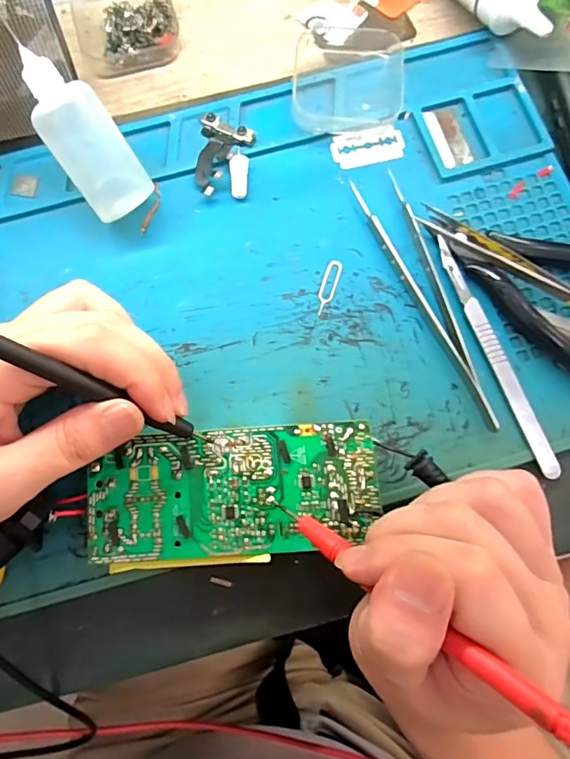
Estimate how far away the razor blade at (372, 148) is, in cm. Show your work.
Opposite edges: (331, 154), (404, 141)
Actual size across the line of sight ≈ 4.4 cm
Size in pixels = √((404 - 331)² + (154 - 141)²) = 74 px
Focal length ≈ 500 px
Distance = focal length · actual size / size in pixels = 500 · 4.4 / 74 = 29.7 cm
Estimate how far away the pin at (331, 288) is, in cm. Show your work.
Opposite edges: (337, 260), (318, 315)
Actual size across the line of sight ≈ 3.2 cm
Size in pixels = √((337 - 318)² + (315 - 260)²) = 58 px
Distance = focal length · actual size / size in pixels = 500 · 3.2 / 58 = 27.6 cm
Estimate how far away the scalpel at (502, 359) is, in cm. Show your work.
Opposite edges: (437, 235), (556, 480)
Actual size across the line of sight ≈ 14.3 cm
Size in pixels = √((556 - 437)² + (480 - 235)²) = 272 px
Distance = focal length · actual size / size in pixels = 500 · 14.3 / 272 = 26.3 cm
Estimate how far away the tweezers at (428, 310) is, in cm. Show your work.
Opposite edges: (349, 182), (500, 428)
Actual size across the line of sight ≈ 15.5 cm
Size in pixels = √((500 - 349)² + (428 - 182)²) = 289 px
Distance = focal length · actual size / size in pixels = 500 · 15.5 / 289 = 26.8 cm
